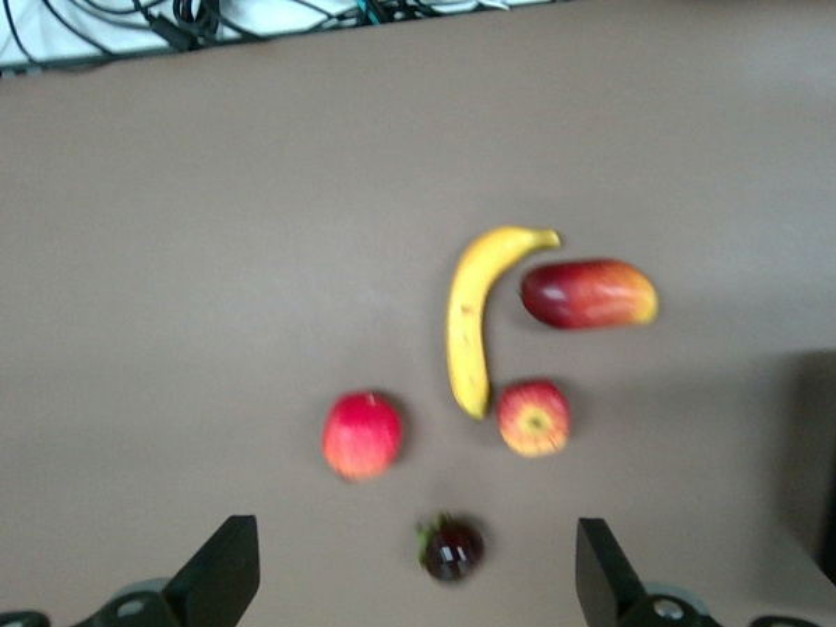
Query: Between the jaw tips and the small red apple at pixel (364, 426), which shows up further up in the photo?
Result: the small red apple at pixel (364, 426)
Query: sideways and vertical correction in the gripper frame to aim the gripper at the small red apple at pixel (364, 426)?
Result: 69 mm to the left and 44 mm down
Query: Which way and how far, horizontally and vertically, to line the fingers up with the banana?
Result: 55 mm to the right and 119 mm up
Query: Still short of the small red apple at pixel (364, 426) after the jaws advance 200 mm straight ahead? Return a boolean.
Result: true
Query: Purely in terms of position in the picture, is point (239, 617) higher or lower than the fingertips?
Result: lower
